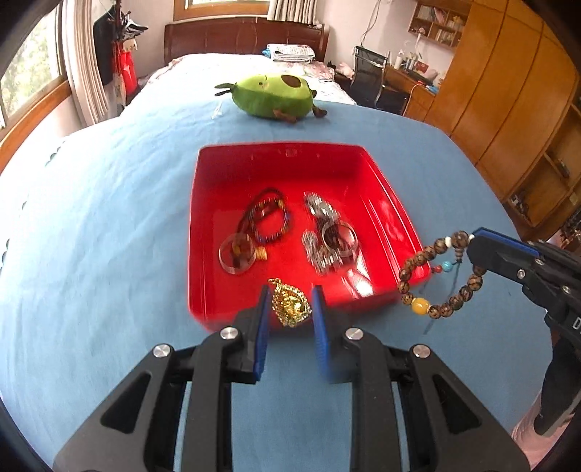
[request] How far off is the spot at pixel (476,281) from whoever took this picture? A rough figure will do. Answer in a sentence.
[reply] The spot at pixel (476,281) lies at roughly 10 cm from the camera.
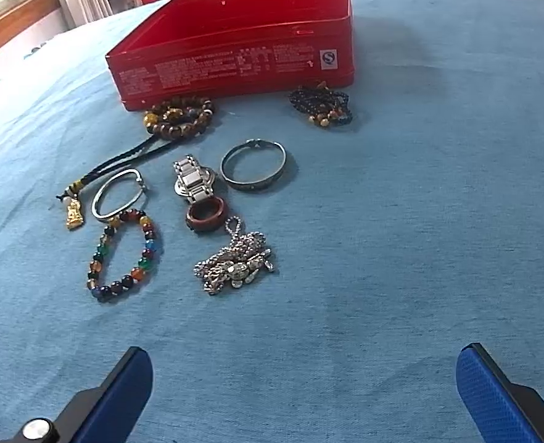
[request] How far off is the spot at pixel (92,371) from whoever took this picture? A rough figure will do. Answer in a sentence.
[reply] The spot at pixel (92,371) lies at roughly 19 cm from the camera.
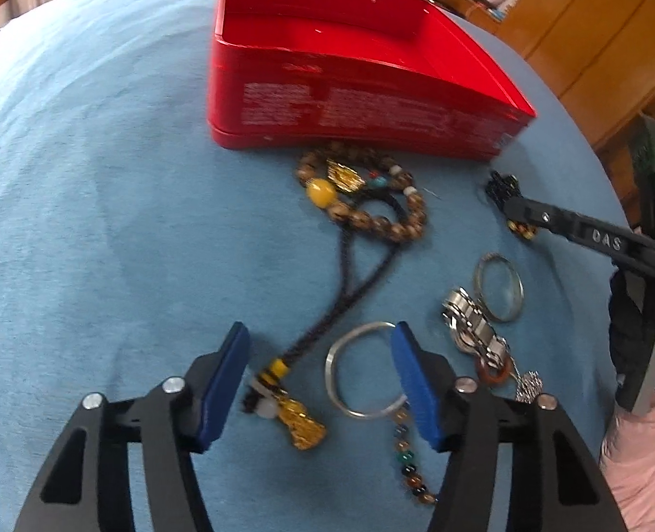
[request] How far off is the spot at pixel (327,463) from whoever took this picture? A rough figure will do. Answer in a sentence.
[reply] The spot at pixel (327,463) lies at roughly 11 cm from the camera.
